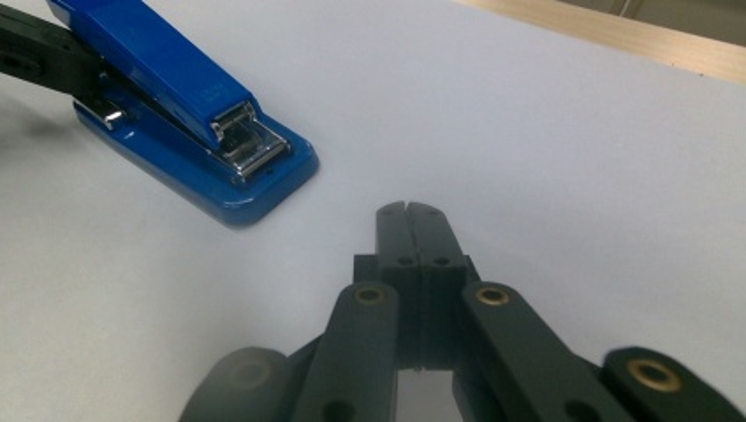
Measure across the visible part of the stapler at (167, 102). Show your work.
True size ≈ 13.4 cm
Endpoints: (51, 23), (295, 190)
Apparent size = sqrt((295 - 51)^2 + (190 - 23)^2) = 296 px
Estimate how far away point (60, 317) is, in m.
0.128
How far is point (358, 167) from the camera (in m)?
0.171
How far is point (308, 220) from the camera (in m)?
0.152
